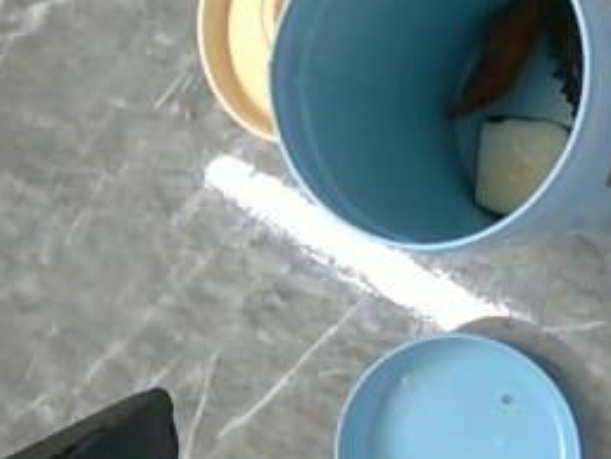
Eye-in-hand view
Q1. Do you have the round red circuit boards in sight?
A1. No.

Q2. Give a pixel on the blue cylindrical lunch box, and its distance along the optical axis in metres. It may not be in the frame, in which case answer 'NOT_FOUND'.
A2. 405,89, 0.385 m

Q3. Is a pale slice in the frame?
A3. Yes.

